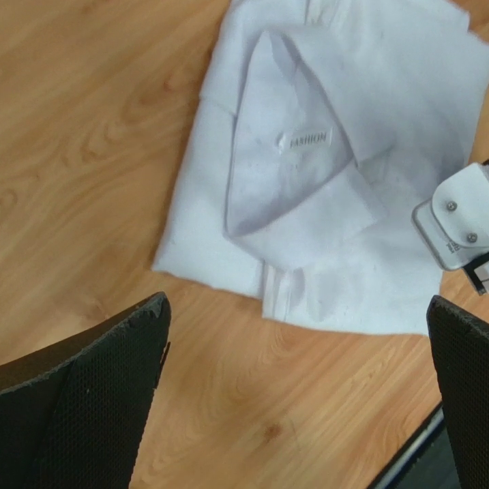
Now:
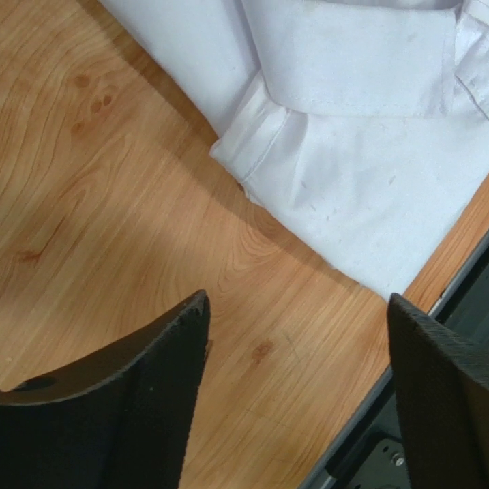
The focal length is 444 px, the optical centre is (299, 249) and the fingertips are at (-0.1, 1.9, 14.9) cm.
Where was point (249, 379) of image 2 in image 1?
[260, 454]
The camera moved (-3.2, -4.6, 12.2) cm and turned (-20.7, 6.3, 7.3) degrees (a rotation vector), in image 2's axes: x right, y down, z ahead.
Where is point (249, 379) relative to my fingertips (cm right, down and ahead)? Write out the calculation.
Same point in image 1: (260, 454)
Lens distortion: small
Corrected for the turn = (260, 454) rotated by (20.7, -6.3, -7.3) degrees = (230, 288)
Shift in y = 288 - 379 = -91 px
Pixels from centre = 288 - 249 = 39 px
Depth = (focal length × move down - pixels from centre × move ahead) / shift = (444 × (-4.6) - 39 × 12.2) / (-91) = (-2042.4 - 475.8) / (-91) = -2518.2 / (-91) = 27.7 cm
Right of the camera = (x - centre x) × depth / focal length = (249 - 299) × 27.7 / 444 = -3.1 cm
Down from the camera = (y - centre y) × depth / focal length = (379 - 249) × 27.7 / 444 = 8.1 cm
Offset = (right, down, depth) - fingertips = (-3.1, 8.1, 27.7) - (-0.1, 1.9, 14.9) = (-3.0, 6.2, 12.8) cm
Between the fingers? no
